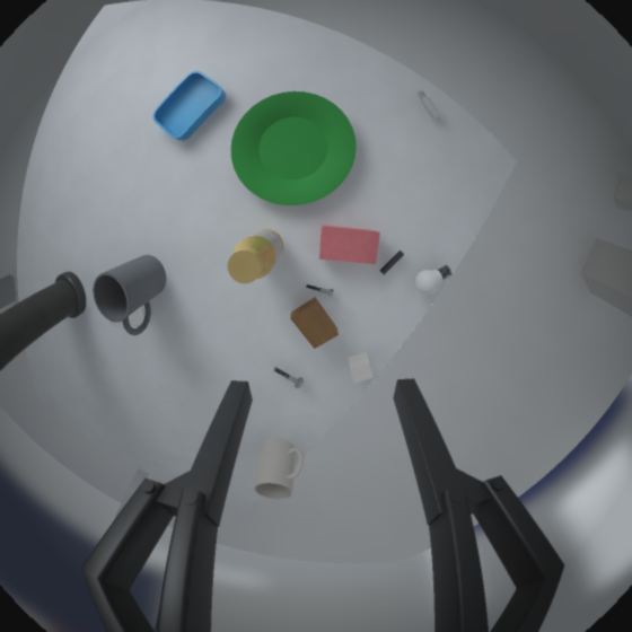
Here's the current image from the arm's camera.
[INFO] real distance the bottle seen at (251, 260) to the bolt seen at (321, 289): 14 centimeters.
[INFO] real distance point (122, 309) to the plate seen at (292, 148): 31 centimeters.
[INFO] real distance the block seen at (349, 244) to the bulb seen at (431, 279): 12 centimeters.
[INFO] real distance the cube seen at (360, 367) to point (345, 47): 46 centimeters.
